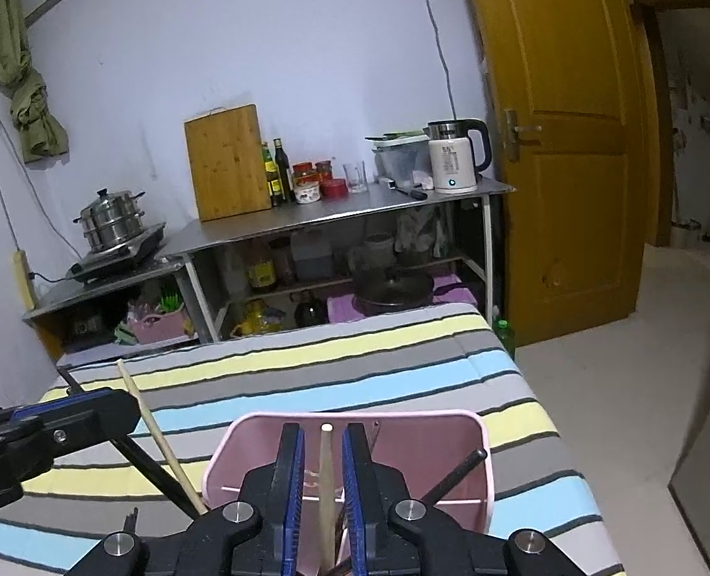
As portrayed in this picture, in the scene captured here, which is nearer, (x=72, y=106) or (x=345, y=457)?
(x=345, y=457)

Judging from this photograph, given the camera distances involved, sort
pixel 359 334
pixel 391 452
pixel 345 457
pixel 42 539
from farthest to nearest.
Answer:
pixel 359 334, pixel 42 539, pixel 391 452, pixel 345 457

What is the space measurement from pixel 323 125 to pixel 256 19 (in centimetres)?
55.9

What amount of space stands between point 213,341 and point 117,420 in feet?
4.152

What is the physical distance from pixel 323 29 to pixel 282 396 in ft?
4.908

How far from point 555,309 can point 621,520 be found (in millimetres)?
954

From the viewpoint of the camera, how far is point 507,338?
1.365 meters

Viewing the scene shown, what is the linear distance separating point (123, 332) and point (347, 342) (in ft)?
3.614

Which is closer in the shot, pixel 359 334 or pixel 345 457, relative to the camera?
pixel 345 457

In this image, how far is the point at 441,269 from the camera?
1550 millimetres

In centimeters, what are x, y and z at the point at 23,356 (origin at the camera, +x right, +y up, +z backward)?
(-124.7, -21.4, -105.1)

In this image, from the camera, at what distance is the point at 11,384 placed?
96.7 centimetres

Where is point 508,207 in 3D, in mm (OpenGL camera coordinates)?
(564, 305, -1331)

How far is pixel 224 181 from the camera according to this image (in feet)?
4.825

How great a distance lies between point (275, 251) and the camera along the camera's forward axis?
5.069 ft

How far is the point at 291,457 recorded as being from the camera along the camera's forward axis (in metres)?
0.100

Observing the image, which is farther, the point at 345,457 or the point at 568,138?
the point at 568,138

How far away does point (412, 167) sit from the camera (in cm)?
139.5

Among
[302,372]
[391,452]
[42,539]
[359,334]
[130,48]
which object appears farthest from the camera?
[130,48]

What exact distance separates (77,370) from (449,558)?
2.512 feet

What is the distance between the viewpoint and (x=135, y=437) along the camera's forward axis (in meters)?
0.407

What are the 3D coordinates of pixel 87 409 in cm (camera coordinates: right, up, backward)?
(-10.0, -4.3, -11.6)

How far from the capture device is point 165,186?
1.496 metres
